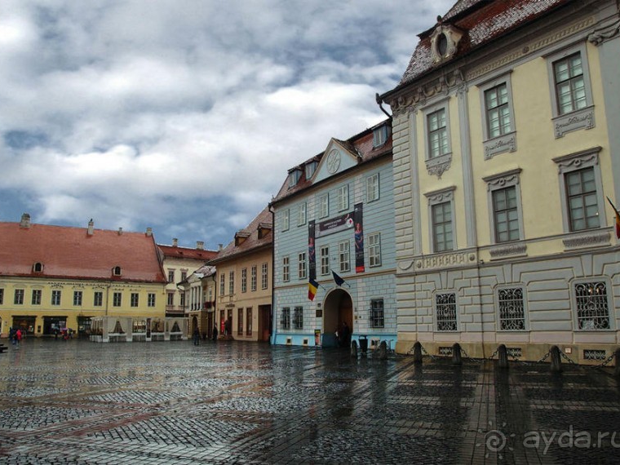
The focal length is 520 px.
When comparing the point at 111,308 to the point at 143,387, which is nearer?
the point at 143,387

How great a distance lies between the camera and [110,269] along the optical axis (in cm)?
6620

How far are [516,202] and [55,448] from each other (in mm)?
17430

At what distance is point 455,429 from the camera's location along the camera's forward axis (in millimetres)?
8011

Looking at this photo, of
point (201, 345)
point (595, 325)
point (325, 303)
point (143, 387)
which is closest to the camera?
point (143, 387)

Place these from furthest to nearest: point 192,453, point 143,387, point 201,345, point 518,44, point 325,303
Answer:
point 201,345
point 325,303
point 518,44
point 143,387
point 192,453

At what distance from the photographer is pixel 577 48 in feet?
59.8

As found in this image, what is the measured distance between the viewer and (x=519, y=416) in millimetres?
8973

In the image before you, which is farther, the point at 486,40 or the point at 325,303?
the point at 325,303

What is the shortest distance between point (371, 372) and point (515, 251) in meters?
7.36

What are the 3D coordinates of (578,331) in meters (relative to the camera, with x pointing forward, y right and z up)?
(17.37, 8.91, -3.29)

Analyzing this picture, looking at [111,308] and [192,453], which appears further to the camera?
[111,308]

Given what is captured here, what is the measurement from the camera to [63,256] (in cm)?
6458

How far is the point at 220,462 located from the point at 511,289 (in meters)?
15.7

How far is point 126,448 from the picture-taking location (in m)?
7.09

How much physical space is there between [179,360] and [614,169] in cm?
1868

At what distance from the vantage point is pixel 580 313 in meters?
17.5

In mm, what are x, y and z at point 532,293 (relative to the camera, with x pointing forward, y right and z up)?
(18846, 8001, -2188)

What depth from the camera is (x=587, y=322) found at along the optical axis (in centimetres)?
1722

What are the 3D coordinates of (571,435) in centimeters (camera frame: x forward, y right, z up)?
(753, 376, -291)

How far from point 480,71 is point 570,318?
34.2 ft

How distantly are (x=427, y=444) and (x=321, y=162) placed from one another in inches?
1097

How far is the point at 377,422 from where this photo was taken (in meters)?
8.71
